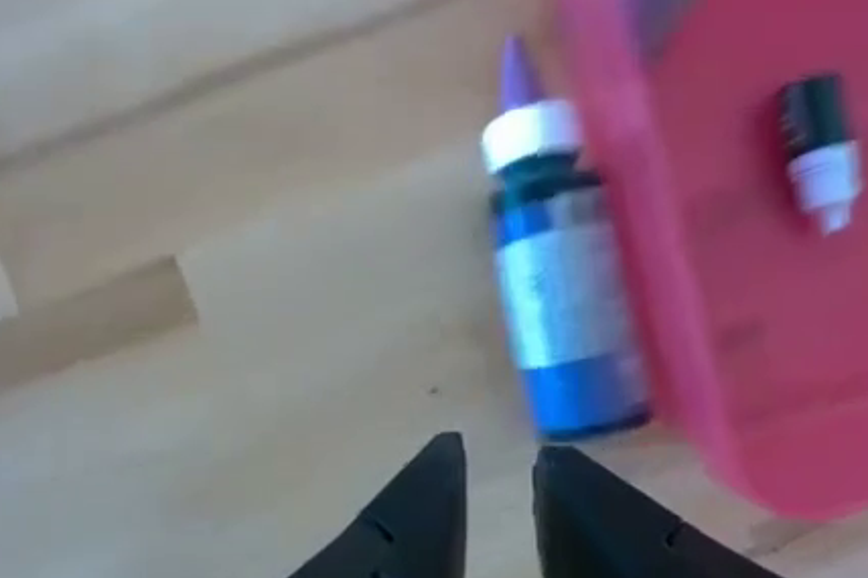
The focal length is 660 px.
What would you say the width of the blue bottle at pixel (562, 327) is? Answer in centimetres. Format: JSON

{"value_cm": 3.6}

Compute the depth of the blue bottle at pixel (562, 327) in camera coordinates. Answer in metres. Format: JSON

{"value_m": 0.193}

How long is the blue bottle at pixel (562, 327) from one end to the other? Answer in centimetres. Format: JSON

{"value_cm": 13.5}

